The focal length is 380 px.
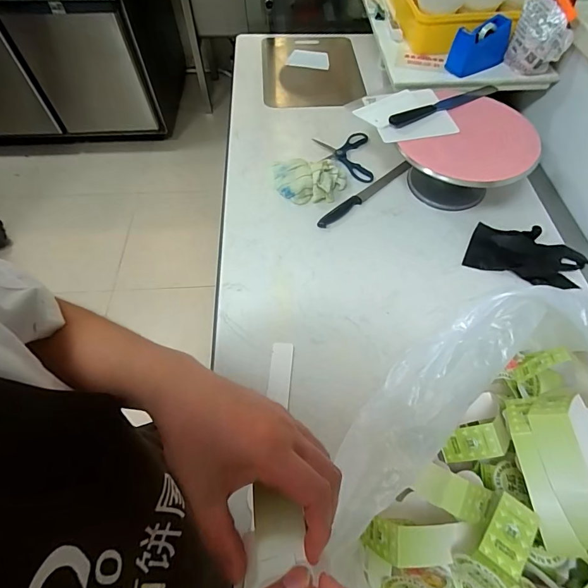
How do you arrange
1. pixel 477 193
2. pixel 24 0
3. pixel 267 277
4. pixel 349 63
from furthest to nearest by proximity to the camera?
pixel 24 0
pixel 349 63
pixel 477 193
pixel 267 277

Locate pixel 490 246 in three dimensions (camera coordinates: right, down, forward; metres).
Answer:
(0.408, -0.100, 0.766)

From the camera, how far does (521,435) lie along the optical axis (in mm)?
366

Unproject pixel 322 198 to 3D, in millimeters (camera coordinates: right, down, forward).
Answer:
(64, -214, 830)

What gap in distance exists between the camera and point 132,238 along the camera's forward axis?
2074mm

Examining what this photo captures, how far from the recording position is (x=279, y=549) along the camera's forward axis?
0.864ft

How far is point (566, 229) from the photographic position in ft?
2.89

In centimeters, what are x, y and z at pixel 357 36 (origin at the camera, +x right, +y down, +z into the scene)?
(22.8, -92.1, 130.5)

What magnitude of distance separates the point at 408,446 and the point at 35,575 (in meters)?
0.31

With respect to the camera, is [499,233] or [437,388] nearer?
[437,388]

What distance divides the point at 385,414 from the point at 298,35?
1309mm

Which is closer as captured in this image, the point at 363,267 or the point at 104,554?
the point at 104,554

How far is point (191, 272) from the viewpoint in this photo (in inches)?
78.42

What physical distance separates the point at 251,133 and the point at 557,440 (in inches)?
34.66

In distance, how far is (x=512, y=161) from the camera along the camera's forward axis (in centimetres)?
69.3

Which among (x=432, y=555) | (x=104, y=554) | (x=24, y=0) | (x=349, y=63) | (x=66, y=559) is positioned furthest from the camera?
(x=24, y=0)

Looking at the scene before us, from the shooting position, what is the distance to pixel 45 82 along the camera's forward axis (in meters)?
1.95

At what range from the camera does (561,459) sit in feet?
1.15

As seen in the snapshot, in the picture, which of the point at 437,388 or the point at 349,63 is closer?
the point at 437,388

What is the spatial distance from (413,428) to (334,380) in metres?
0.25

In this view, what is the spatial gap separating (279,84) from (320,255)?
642 mm

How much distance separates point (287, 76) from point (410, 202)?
599 millimetres

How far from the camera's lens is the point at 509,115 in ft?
2.49
